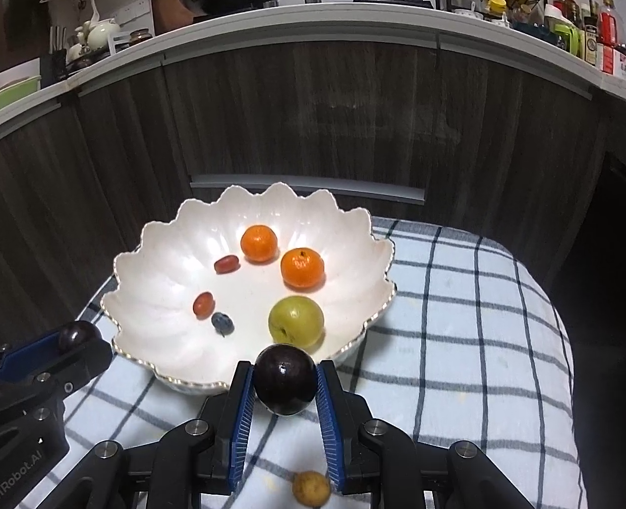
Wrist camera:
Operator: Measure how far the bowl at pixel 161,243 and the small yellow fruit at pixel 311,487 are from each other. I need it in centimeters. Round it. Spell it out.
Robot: Thirty-one centimetres
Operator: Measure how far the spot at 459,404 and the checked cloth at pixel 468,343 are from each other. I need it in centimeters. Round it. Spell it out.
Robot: Seven centimetres
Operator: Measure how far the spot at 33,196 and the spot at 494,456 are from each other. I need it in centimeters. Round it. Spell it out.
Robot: One hundred six centimetres
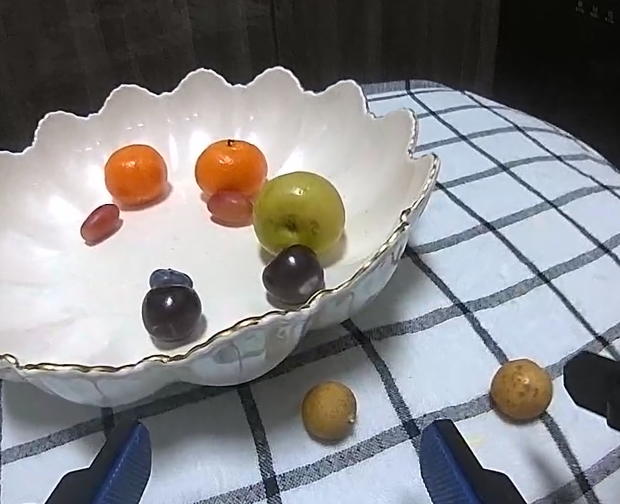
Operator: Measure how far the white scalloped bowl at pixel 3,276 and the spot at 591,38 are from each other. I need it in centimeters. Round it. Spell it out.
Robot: Seventy-five centimetres
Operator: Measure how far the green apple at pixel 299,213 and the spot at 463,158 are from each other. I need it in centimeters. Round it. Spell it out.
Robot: Nineteen centimetres
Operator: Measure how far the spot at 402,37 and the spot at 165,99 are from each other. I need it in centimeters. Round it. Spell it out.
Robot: Fifty-one centimetres
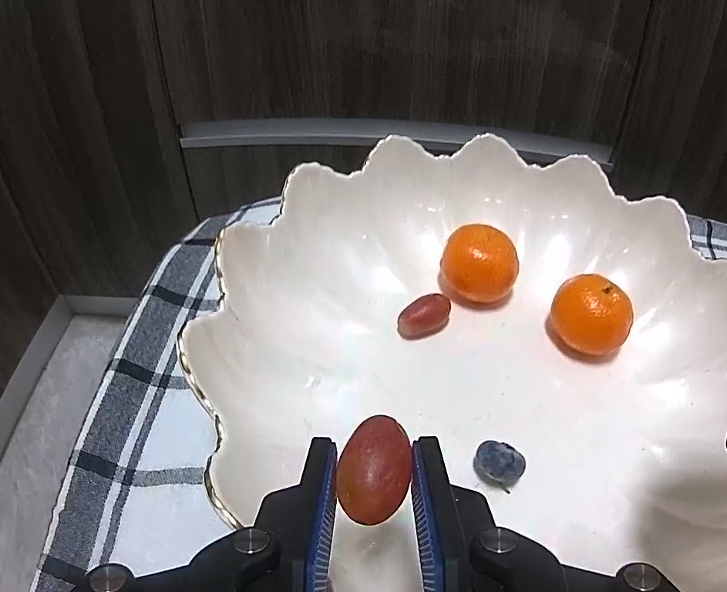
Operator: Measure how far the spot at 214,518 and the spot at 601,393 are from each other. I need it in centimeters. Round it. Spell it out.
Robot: Twenty centimetres
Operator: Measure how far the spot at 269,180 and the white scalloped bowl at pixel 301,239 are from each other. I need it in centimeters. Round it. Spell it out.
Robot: Forty-two centimetres
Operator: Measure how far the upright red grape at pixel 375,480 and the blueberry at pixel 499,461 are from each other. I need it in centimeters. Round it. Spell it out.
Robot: Nine centimetres
